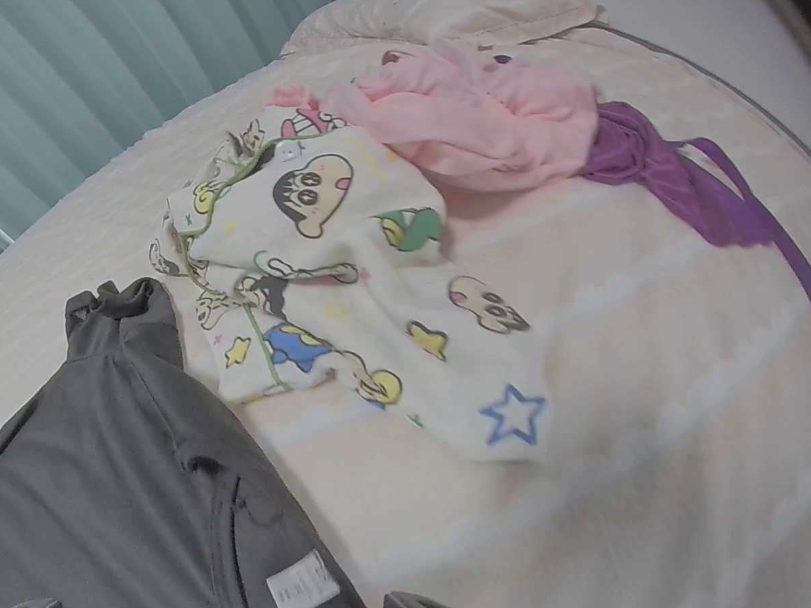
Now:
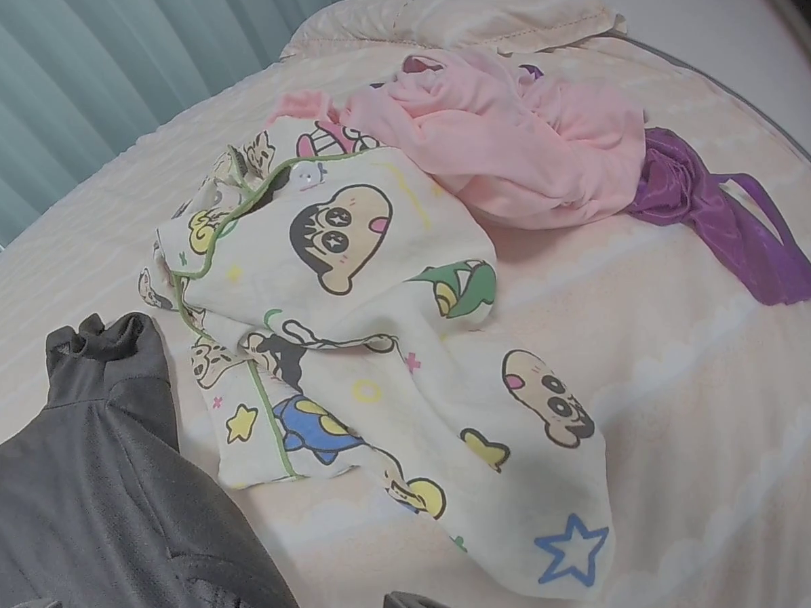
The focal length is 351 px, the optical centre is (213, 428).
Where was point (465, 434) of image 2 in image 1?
[411, 327]
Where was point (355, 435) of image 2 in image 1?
[327, 344]
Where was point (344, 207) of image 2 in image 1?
[315, 171]
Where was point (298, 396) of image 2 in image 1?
[283, 322]
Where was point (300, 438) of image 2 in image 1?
[284, 354]
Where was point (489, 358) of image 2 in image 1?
[437, 282]
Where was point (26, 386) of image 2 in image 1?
[44, 351]
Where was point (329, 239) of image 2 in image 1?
[303, 195]
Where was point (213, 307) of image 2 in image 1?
[213, 257]
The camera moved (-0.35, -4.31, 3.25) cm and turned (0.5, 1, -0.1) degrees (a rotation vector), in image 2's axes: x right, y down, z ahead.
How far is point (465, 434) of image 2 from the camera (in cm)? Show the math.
In image 1: (411, 327)
Lens distortion: too large to triangulate
Estimated depth ≈ 10.5 cm
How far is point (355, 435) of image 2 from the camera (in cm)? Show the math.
In image 1: (327, 344)
Lens distortion: small
With the camera's turn undone = (327, 344) rotated by (-0.5, -1, 0.1) degrees = (320, 348)
Parallax in y = 348 - 435 = -87 px
Pixels from centre = 348 - 428 = -80 px
Depth = (focal length × move down - pixels from centre × move ahead) / parallax = (351 × (-4.31) - (-80) × 3.25) / (-87) = (-1512.81 - (-260)) / (-87) = -1252.81 / (-87) = 14.4 cm
